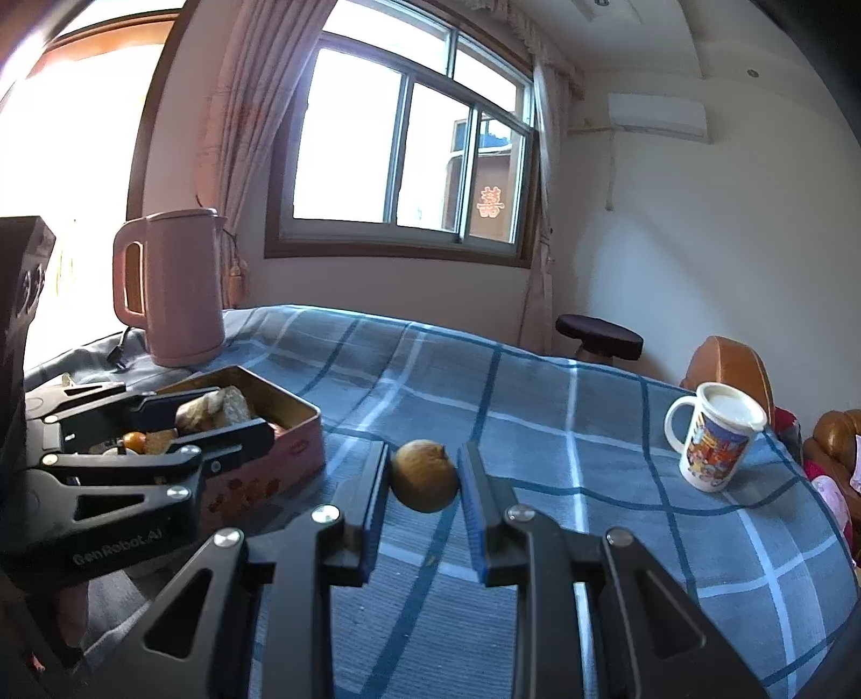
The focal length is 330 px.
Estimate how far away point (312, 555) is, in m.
0.06
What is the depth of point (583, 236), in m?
2.19
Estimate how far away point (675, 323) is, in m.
1.77
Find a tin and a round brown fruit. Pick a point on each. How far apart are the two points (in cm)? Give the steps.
Tin: at (280, 457), depth: about 21.6 cm
Round brown fruit: at (423, 476), depth: about 10.7 cm
Offset across the image: about 10.5 cm
Depth offset = 21.6 - 10.7 = 10.9 cm
Straight-line distance = sqrt(offset across the image^2 + depth offset^2) = sqrt(10.5^2 + 10.9^2) = 15.1 cm
